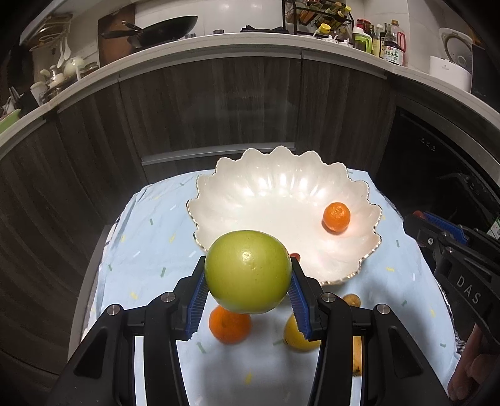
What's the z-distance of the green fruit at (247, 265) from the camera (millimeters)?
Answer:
About 80 millimeters.
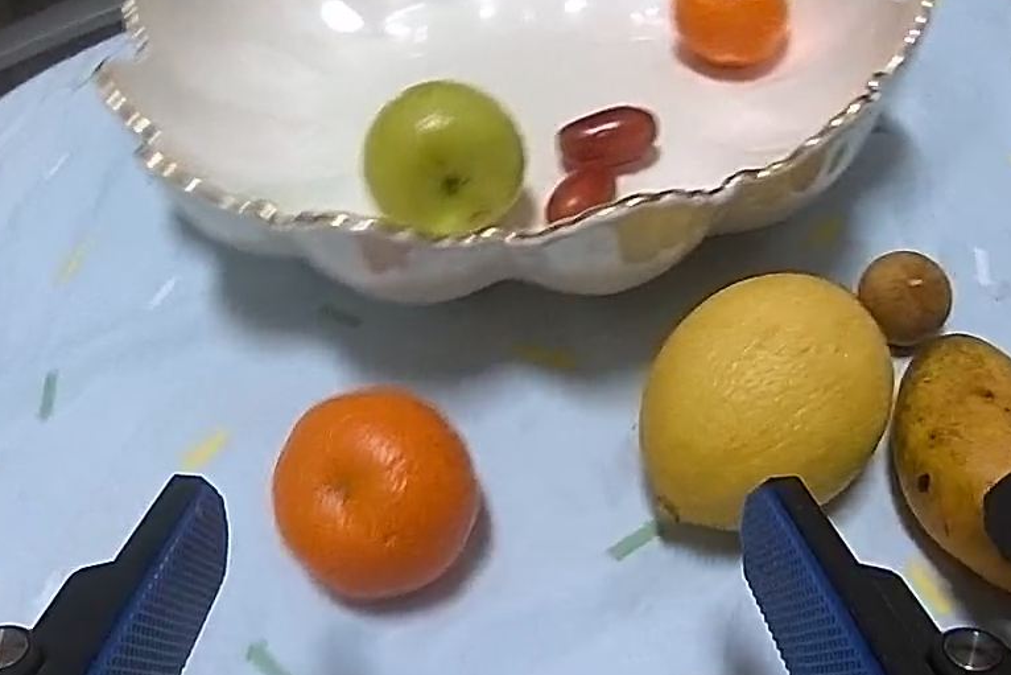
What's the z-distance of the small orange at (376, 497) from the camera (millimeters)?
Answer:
About 161 millimeters.
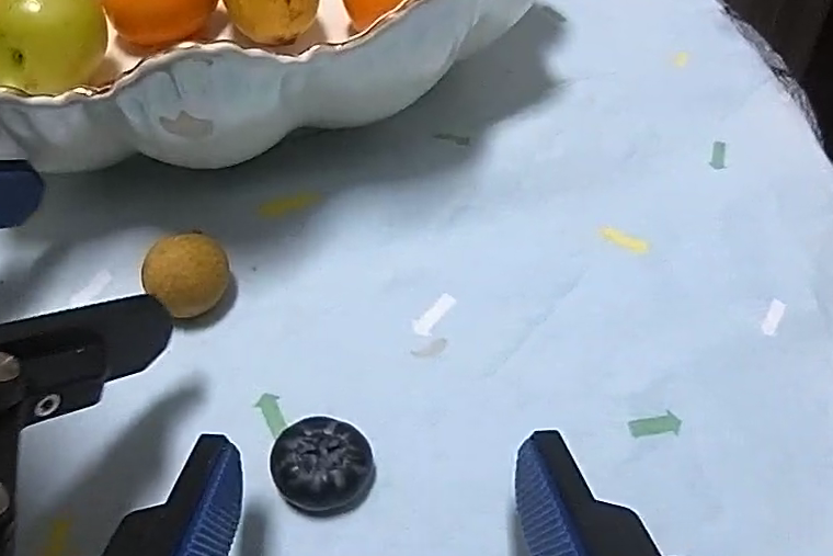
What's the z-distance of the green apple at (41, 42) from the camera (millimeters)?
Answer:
About 198 millimeters.
